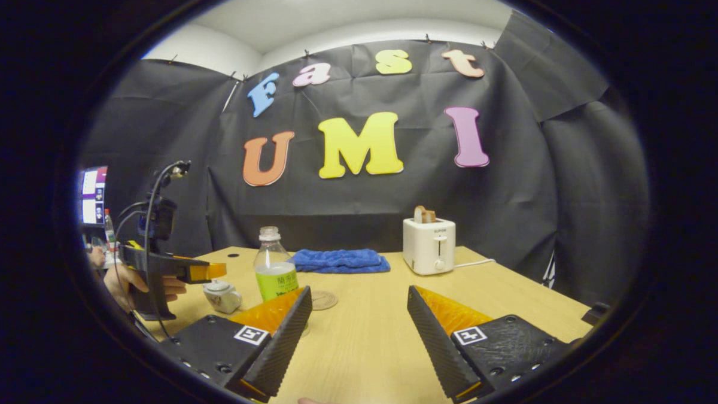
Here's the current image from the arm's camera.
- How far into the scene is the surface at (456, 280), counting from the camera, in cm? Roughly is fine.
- About 41 cm.
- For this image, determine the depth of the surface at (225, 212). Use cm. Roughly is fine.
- Its depth is about 99 cm.
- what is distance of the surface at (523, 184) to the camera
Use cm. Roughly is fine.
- Somewhere near 55 cm.
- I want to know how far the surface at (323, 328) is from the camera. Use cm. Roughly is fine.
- The camera is 27 cm from the surface at (323, 328).
